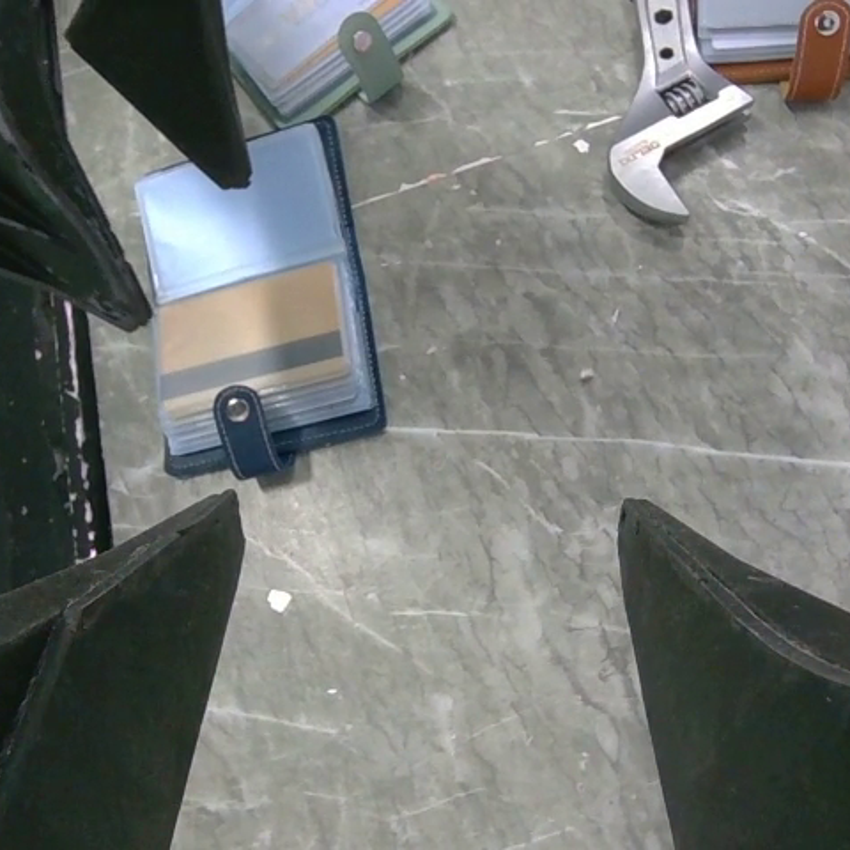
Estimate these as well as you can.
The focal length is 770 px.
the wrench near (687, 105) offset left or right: Right by 10.7 centimetres
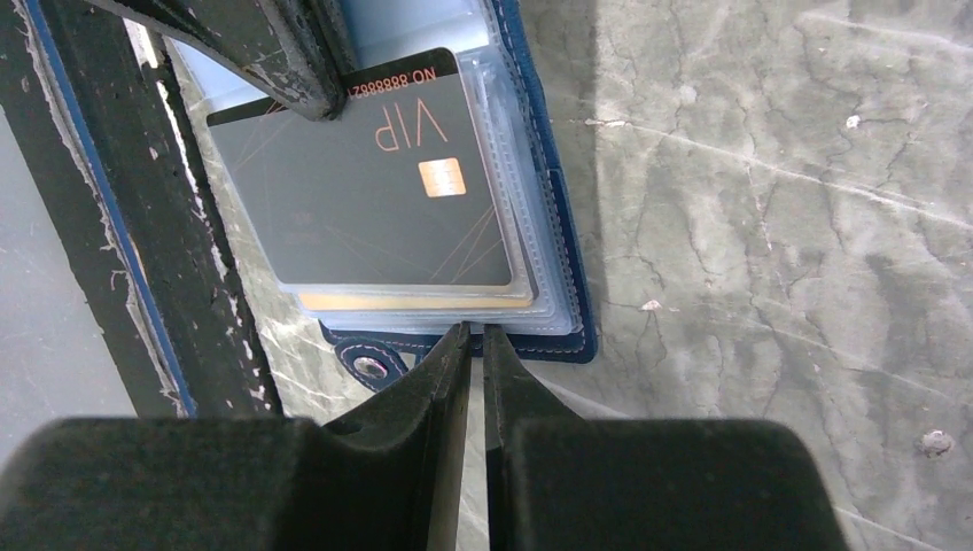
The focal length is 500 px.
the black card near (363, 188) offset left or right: Left by 2.9 centimetres
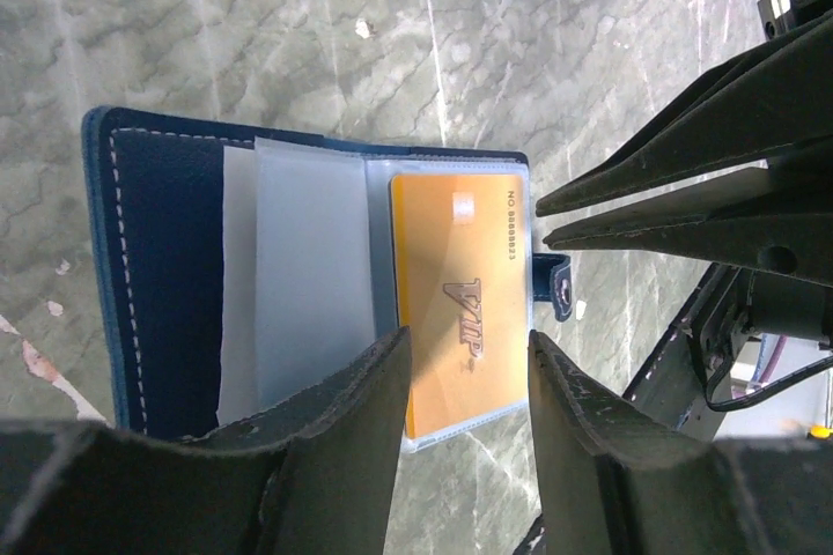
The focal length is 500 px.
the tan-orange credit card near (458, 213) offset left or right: Left by 0.4 centimetres
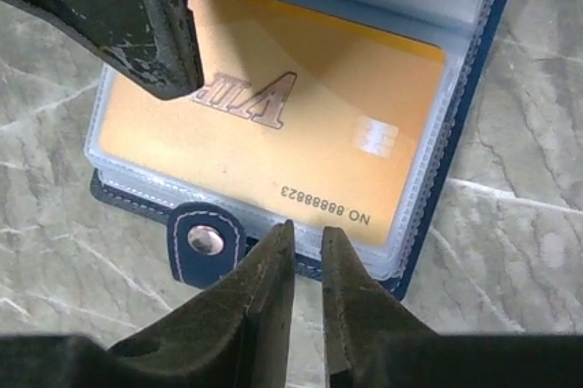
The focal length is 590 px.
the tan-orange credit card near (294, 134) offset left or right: Left by 0.3 centimetres
